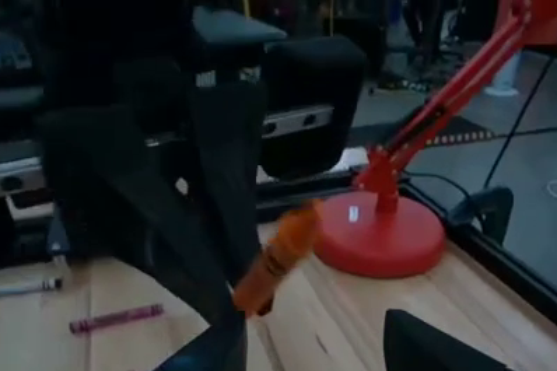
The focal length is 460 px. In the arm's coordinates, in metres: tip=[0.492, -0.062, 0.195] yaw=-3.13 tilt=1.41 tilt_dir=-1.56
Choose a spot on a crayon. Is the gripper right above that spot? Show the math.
Crayon: pixel (275, 261)
Spot straight below the gripper: (316, 328)
Gap right in the picture ≈ -0.010 m
Gap up in the picture ≈ 0.001 m
Picture right, in the arm's axes = (cos(yaw), sin(yaw)) = (cos(-3.13), sin(-3.13)) = (-1.000, -0.012)
Picture up, in the arm's axes = (-sin(yaw), cos(yaw)) = (0.012, -1.000)
Move = gap right * picture right + gap up * picture up = -0.010 * (-1.000, -0.012) + 0.001 * (0.012, -1.000) = (0.010, -0.001) m
Goal = tip + move = (0.492, -0.062) + (0.010, -0.001) = (0.502, -0.063) m
Distance to move = sqrt(0.010^2 + (-0.001)^2) = 0.010 m
Lined up (within 0.02 m)? 0.010 < 0.02, so yes
